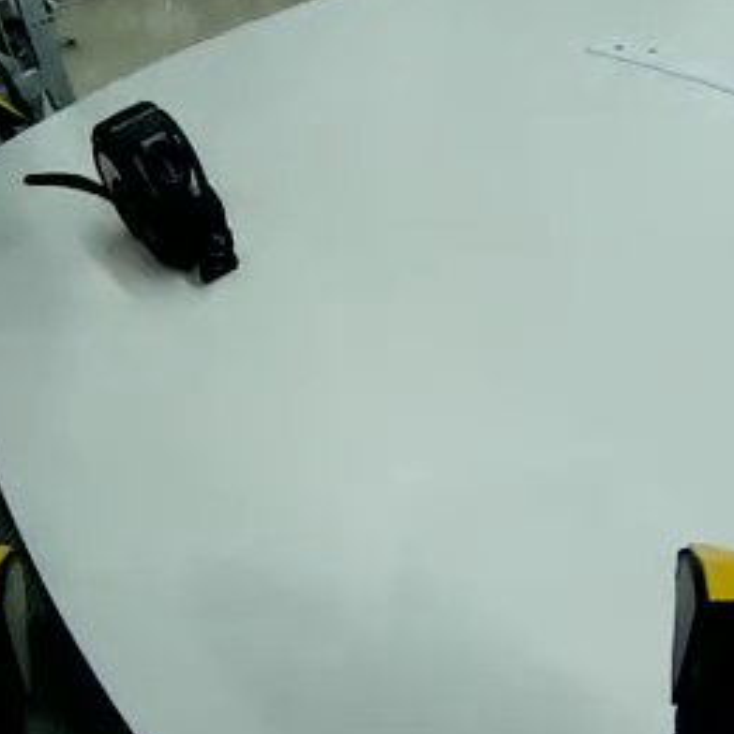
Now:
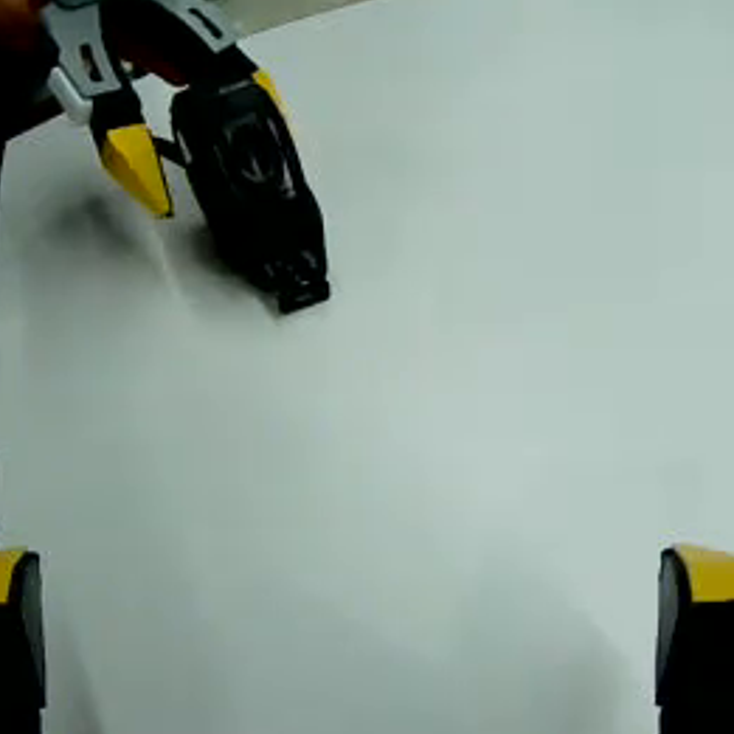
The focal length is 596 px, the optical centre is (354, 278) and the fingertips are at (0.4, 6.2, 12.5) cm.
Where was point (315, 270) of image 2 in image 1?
[225, 246]
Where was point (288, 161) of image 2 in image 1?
[193, 166]
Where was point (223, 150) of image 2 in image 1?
[143, 160]
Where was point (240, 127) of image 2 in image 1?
[154, 143]
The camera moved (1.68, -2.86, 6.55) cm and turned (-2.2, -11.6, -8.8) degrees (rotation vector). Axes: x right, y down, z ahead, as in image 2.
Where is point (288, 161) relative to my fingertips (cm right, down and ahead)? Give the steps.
In image 1: (193, 166)
Lens distortion: too large to triangulate
Depth by eye ≈ 25.4 cm
Right of the camera = (x - centre x) * depth / focal length = (288 - 354) * 25.4 / 596 = -2.8 cm
Down from the camera = (y - centre y) * depth / focal length = (161 - 278) * 25.4 / 596 = -5.0 cm
From the fingertips = (right, down, depth) - fingertips = (-2.8, -5.0, 25.4) - (0.4, 6.2, 12.5) = (-3.2, -11.2, 12.9) cm
Would closing now pinch that exact spot? no
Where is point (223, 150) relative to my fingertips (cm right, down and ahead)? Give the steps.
In image 1: (143, 160)
Lens distortion: too large to triangulate
Depth by eye ≈ 24.5 cm
Right of the camera ≈ -5.5 cm
Down from the camera ≈ -5.5 cm
From the fingertips = (right, down, depth) - fingertips = (-5.5, -5.5, 24.5) - (0.4, 6.2, 12.5) = (-5.9, -11.7, 12.0) cm
Would closing now pinch that exact spot? no
